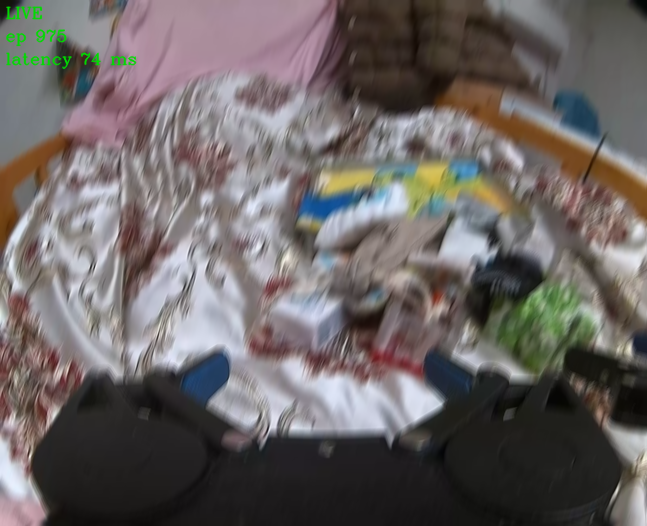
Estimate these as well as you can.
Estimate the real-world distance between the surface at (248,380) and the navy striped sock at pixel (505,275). 265 millimetres
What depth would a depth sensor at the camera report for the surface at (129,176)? 434 millimetres
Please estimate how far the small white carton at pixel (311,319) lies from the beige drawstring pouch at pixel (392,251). 103 millimetres
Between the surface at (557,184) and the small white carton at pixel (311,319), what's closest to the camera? The small white carton at pixel (311,319)
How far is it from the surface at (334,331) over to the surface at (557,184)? 485 millimetres
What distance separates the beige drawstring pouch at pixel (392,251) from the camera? 293 millimetres
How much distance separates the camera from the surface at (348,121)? 725 millimetres
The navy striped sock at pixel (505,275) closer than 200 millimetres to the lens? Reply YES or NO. NO
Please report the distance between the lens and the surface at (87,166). 502 millimetres
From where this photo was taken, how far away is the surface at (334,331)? 305 millimetres
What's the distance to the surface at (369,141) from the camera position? 786 millimetres
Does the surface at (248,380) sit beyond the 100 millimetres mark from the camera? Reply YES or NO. YES
